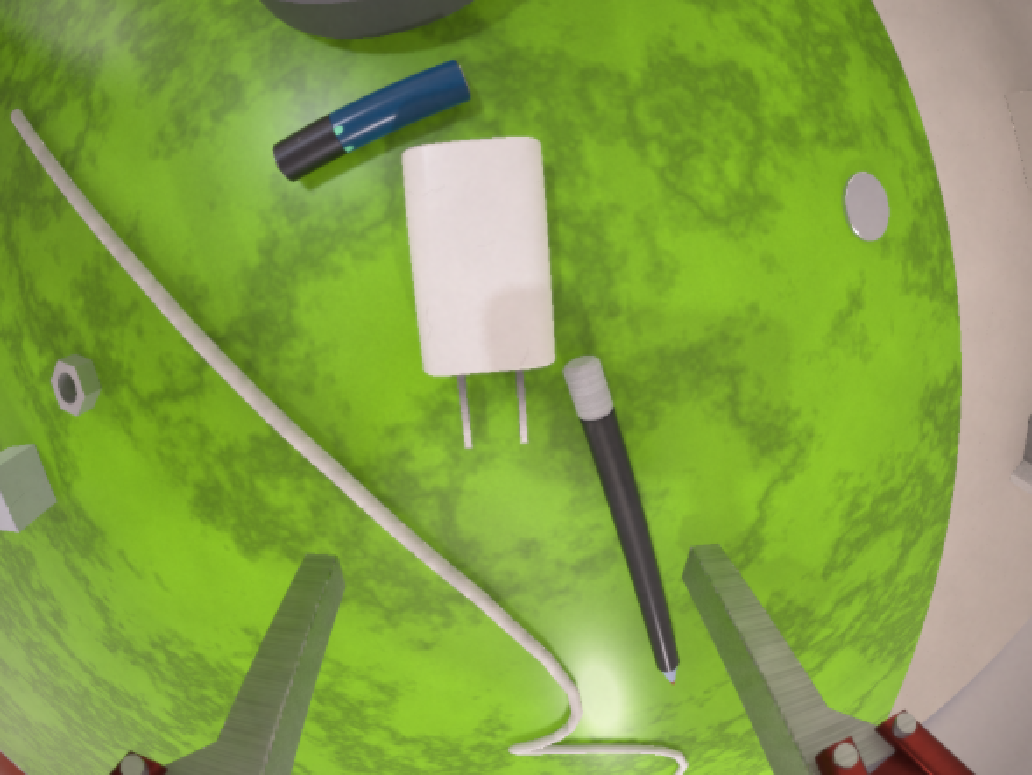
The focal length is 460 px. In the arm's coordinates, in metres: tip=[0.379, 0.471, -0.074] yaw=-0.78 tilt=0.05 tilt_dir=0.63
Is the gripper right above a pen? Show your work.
Pen: pixel (622, 504)
Going straight down, the gripper lands at: (510, 512)
Offset right in the picture ≈ 0.028 m
Offset up in the picture ≈ 0.007 m
Picture right, in the arm's axes = (cos(yaw), sin(yaw)) = (cos(-0.78), sin(-0.78)) = (0.711, -0.703)
Picture up, in the arm's axes = (-sin(yaw), cos(yaw)) = (0.703, 0.711)
Move = offset right × picture right + offset up × picture up = 0.028 × (0.711, -0.703) + 0.007 × (0.703, 0.711) = (0.025, -0.015) m
Goal = tip + move = (0.379, 0.471) + (0.025, -0.015) = (0.404, 0.456) m
Distance to move = √(0.025² + (-0.015)²) = 0.029 m
Lined up (within 0.02 m)? 0.029 ≥ 0.02, so no
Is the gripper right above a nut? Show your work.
Nut: pixel (83, 379)
Going straight down, the gripper lands at: (510, 512)
Offset right in the picture ≈ -0.128 m
Offset up in the picture ≈ 0.042 m
Picture right, in the arm's axes = (cos(yaw), sin(yaw)) = (cos(-0.78), sin(-0.78)) = (0.711, -0.703)
Picture up, in the arm's axes = (-sin(yaw), cos(yaw)) = (0.703, 0.711)
Move = offset right × picture right + offset up × picture up = -0.128 × (0.711, -0.703) + 0.042 × (0.703, 0.711) = (-0.061, 0.120) m
Goal = tip + move = (0.379, 0.471) + (-0.061, 0.120) = (0.318, 0.591) m
Distance to move = √((-0.061)² + 0.120²) = 0.135 m
Lined up (within 0.02 m)? 0.135 ≥ 0.02, so no
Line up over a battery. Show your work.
Battery: pixel (370, 118)
Going straight down, the gripper lands at: (510, 512)
Offset right in the picture ≈ -0.030 m
Offset up in the picture ≈ 0.097 m
Picture right, in the arm's axes = (cos(yaw), sin(yaw)) = (cos(-0.78), sin(-0.78)) = (0.711, -0.703)
Picture up, in the arm's axes = (-sin(yaw), cos(yaw)) = (0.703, 0.711)
Move = offset right × picture right + offset up × picture up = -0.030 × (0.711, -0.703) + 0.097 × (0.703, 0.711) = (0.047, 0.090) m
Goal = tip + move = (0.379, 0.471) + (0.047, 0.090) = (0.426, 0.561) m
Distance to move = √(0.047² + 0.090²) = 0.102 m
Already lined up (within 0.02 m)? 0.102 ≥ 0.02, so no
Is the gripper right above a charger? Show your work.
Charger: pixel (480, 260)
Going straight down, the gripper lands at: (510, 512)
Offset right in the picture ≈ -0.007 m
Offset up in the picture ≈ 0.066 m
Picture right, in the arm's axes = (cos(yaw), sin(yaw)) = (cos(-0.78), sin(-0.78)) = (0.711, -0.703)
Picture up, in the arm's axes = (-sin(yaw), cos(yaw)) = (0.703, 0.711)
Move = offset right × picture right + offset up × picture up = -0.007 × (0.711, -0.703) + 0.066 × (0.703, 0.711) = (0.041, 0.052) m
Goal = tip + move = (0.379, 0.471) + (0.041, 0.052) = (0.420, 0.523) m
Distance to move = √(0.041² + 0.052²) = 0.066 m
Lined up (within 0.02 m)? 0.066 ≥ 0.02, so no
